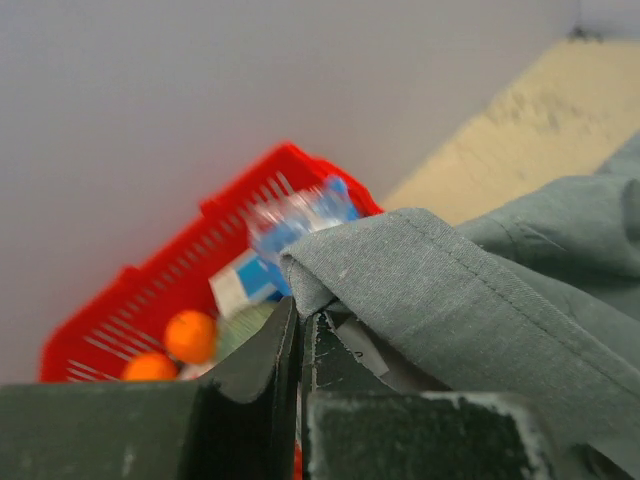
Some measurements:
Operator: Find the distance between the surface at [597, 141] and the camera.
Robot: Approximately 23.4 inches.
Operator: Work out how far the surface at [252, 108] is from the camera's viewpoint.
Robot: Approximately 21.5 inches.
Operator: Is the surface at [207, 137] at less than 40 inches from the camera?
Robot: Yes.
Operator: Which has the larger distance to the camera, the surface at [143, 255] or the surface at [430, 293]?
Robot: The surface at [143, 255].
Operator: does the camera sit more than 52 inches from the surface at [210, 263]
Robot: No.
